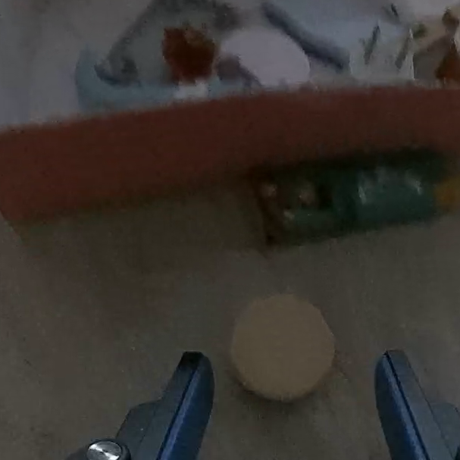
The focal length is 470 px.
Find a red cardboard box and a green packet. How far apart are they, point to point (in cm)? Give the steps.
Red cardboard box: pixel (281, 158), depth ≈ 15.5 cm
Green packet: pixel (357, 194), depth ≈ 16.1 cm
Gap in the image plane ≈ 2.8 cm
Depth gap = 16.1 - 15.5 = 0.6 cm
Total distance = √(gap in the image plane² + depth gap²) = √(2.8² + 0.6²) = 2.9 cm
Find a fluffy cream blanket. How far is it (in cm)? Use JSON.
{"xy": [69, 341], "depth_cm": 13.2}
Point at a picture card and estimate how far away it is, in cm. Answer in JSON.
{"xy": [183, 49], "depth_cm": 16.6}
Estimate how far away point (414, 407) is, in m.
0.089
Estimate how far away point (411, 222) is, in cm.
17.1
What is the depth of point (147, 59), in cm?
17.4
